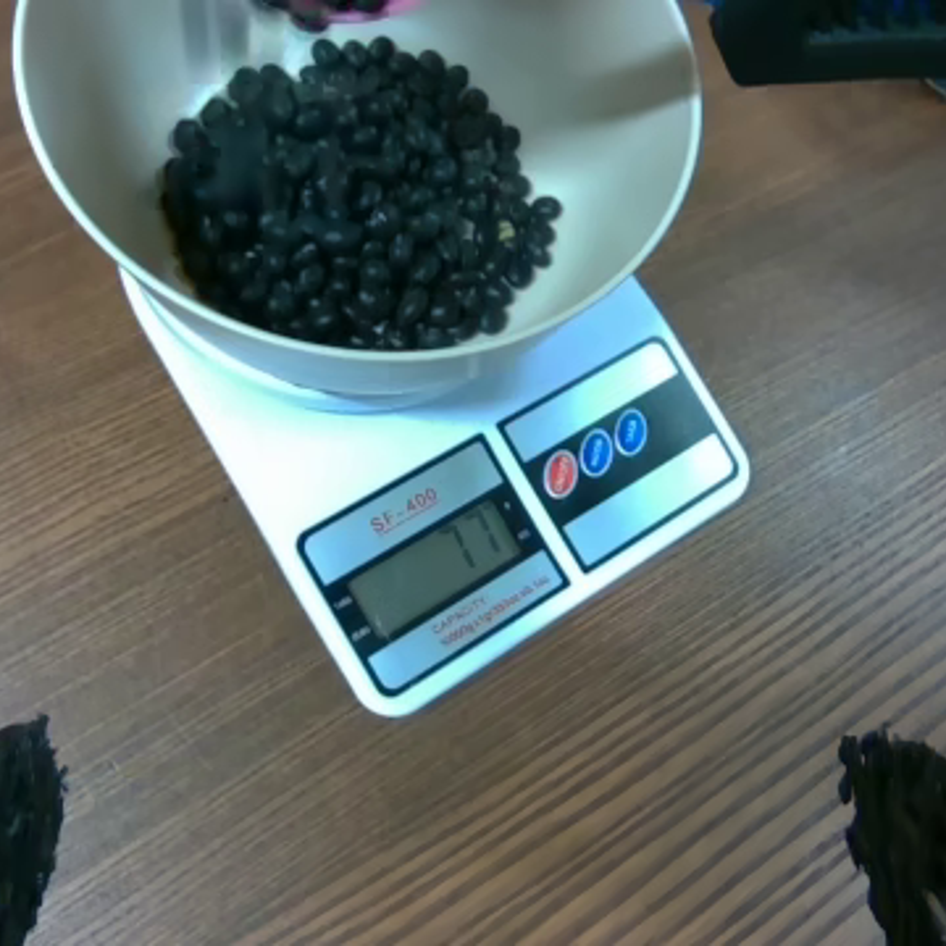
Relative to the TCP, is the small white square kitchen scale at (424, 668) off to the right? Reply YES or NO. NO
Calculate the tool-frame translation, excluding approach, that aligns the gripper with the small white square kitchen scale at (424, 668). left by 1.5 cm, then down by 9.1 cm
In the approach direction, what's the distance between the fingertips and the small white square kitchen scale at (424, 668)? about 13.2 cm
